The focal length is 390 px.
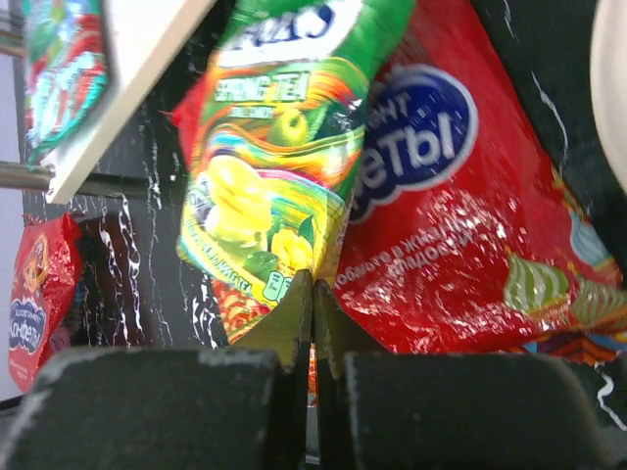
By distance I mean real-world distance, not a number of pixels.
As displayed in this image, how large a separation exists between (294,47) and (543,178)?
107 millimetres

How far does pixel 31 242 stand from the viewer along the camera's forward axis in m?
0.468

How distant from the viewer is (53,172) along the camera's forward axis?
0.361 meters

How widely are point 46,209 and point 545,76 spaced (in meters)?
0.658

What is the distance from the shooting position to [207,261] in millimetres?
174

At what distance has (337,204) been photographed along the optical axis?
0.137m

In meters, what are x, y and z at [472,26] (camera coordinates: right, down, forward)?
(0.065, -0.089, 0.158)

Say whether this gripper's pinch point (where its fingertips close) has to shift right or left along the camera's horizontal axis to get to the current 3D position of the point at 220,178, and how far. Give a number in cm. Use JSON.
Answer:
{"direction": "left", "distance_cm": 4.0}

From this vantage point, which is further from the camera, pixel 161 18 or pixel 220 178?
pixel 161 18

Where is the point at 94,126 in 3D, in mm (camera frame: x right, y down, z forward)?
(-176, -89, 300)

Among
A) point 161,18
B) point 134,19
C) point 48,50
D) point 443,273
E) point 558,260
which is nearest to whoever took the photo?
point 558,260

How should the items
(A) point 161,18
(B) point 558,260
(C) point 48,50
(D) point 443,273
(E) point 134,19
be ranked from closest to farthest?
(B) point 558,260
(D) point 443,273
(A) point 161,18
(E) point 134,19
(C) point 48,50

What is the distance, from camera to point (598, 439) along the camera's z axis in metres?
0.030

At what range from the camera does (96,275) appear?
0.460m

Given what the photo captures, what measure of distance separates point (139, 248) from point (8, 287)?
0.442m

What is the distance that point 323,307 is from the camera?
11.1 cm

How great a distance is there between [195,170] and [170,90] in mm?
214

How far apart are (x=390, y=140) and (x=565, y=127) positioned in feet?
0.238

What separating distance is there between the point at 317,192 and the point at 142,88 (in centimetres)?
20.5

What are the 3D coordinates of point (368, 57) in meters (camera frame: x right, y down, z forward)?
(0.019, -0.066, 0.138)

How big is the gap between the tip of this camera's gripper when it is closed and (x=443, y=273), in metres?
0.051

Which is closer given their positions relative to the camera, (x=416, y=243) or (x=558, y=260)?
(x=558, y=260)

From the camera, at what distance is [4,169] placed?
335 millimetres

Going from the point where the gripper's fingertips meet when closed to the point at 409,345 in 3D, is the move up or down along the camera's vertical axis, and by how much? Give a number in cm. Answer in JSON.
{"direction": "down", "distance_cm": 2.6}

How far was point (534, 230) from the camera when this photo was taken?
133 millimetres

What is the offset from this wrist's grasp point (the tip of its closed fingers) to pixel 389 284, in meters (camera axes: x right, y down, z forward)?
(0.033, 0.000, 0.017)
